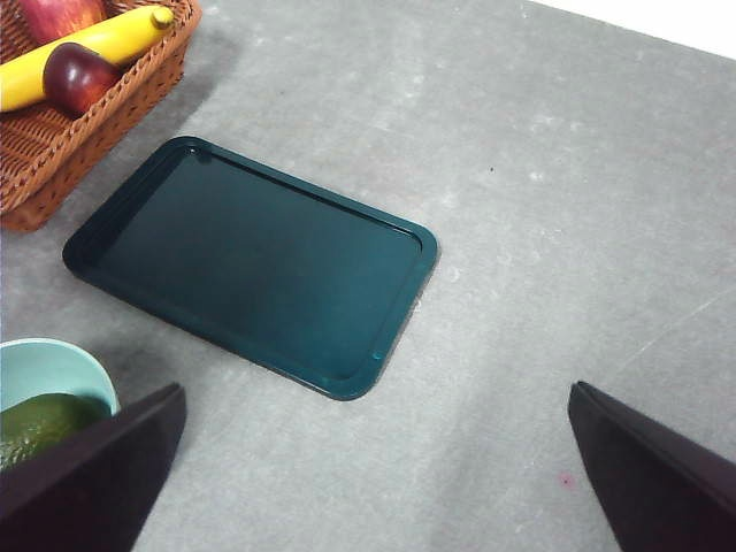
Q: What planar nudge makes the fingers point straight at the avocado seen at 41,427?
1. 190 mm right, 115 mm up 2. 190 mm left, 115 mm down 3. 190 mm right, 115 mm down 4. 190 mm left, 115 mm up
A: 2
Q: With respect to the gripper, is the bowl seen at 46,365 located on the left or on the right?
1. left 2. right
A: 1
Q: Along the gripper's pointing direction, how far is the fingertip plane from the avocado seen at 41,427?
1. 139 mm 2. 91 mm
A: 1
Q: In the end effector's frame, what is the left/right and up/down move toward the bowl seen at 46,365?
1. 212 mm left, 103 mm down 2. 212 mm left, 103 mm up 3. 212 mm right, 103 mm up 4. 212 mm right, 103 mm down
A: 1
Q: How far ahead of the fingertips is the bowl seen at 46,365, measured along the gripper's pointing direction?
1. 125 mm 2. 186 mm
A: 2
